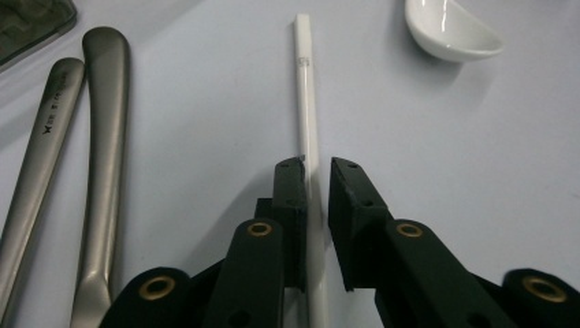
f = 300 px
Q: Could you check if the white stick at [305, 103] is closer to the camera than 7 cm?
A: nope
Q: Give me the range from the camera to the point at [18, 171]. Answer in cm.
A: 10.5 cm
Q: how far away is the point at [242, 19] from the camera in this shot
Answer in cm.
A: 15.0 cm
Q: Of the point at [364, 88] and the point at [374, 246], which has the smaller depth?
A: the point at [374, 246]
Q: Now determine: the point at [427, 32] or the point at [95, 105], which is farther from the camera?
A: the point at [427, 32]
